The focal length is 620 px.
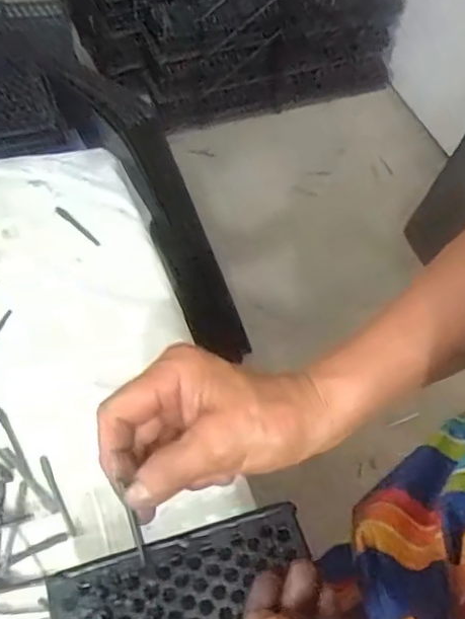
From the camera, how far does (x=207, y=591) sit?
0.33 metres

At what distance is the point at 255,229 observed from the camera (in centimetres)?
141.7

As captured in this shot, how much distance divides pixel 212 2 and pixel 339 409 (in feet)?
4.80

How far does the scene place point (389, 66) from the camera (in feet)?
5.61

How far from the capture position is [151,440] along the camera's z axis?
327 millimetres

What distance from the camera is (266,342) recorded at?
1.24m

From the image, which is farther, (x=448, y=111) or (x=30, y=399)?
(x=448, y=111)

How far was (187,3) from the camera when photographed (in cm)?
154.1

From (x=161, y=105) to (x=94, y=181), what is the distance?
3.274ft

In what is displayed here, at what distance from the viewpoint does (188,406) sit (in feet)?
0.99

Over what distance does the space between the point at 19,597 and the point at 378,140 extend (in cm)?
145.9

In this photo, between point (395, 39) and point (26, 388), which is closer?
point (26, 388)

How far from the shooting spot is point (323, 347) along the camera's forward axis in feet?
4.06

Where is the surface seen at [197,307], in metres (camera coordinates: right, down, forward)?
(-0.052, -0.003, 0.899)

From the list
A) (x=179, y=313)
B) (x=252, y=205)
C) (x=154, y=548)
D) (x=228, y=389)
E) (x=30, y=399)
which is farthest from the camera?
(x=252, y=205)

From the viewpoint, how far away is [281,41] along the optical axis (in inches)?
62.13

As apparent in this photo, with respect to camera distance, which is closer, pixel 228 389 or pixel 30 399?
pixel 228 389

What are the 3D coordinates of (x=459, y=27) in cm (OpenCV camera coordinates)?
(60.3, -74.7, 168.0)

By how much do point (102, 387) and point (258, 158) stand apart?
1163 millimetres

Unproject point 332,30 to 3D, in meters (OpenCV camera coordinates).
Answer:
(0.258, -0.716, 1.622)

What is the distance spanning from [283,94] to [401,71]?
34.8 centimetres

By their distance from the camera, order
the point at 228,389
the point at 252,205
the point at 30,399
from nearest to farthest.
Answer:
the point at 228,389 < the point at 30,399 < the point at 252,205

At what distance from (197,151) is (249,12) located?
0.35m
